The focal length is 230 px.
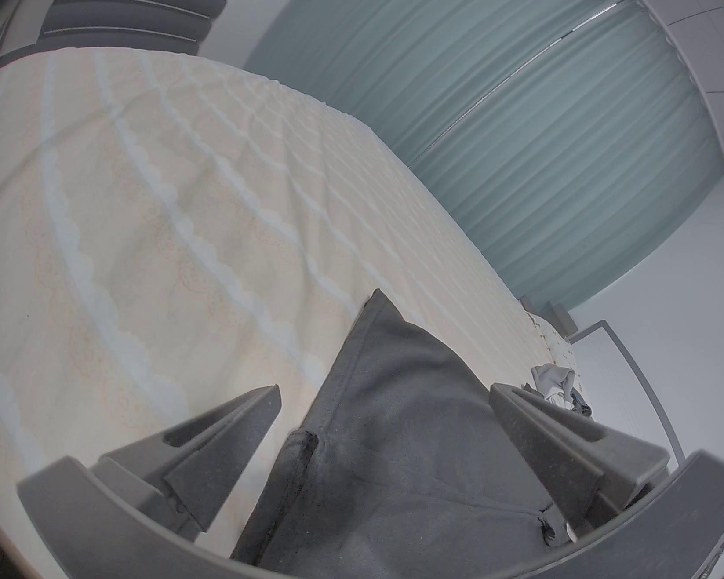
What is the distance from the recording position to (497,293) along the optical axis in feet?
2.70

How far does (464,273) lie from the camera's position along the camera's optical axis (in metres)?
0.61

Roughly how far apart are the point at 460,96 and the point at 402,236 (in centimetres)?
131.5

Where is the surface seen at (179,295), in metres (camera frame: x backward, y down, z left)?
(-0.118, 0.005, 0.111)

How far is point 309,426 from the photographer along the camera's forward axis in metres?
0.13

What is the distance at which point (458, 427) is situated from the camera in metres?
0.21

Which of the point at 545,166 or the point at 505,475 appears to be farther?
the point at 545,166

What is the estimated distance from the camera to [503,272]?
1.48 meters

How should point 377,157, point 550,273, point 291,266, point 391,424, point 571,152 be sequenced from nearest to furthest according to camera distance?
point 391,424 < point 291,266 < point 377,157 < point 571,152 < point 550,273

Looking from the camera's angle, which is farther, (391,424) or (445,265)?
(445,265)

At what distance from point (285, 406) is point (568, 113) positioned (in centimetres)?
184.7

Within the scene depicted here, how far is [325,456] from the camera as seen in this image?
11.9 cm

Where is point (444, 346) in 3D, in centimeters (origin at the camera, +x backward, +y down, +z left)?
(-27.0, 7.2, -10.2)

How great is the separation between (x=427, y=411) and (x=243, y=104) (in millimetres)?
516

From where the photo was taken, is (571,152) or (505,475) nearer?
(505,475)

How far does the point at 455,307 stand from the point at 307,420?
0.35 meters

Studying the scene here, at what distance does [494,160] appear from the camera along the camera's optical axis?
45.11 inches

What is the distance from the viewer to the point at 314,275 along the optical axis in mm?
207

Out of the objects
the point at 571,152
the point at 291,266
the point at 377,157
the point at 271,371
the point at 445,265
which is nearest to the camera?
the point at 271,371

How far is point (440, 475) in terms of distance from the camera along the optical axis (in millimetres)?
157

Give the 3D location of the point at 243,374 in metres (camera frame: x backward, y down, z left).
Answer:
(-0.123, 0.050, 0.070)

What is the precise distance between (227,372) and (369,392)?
0.10 m

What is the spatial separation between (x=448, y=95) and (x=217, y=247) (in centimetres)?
157.1
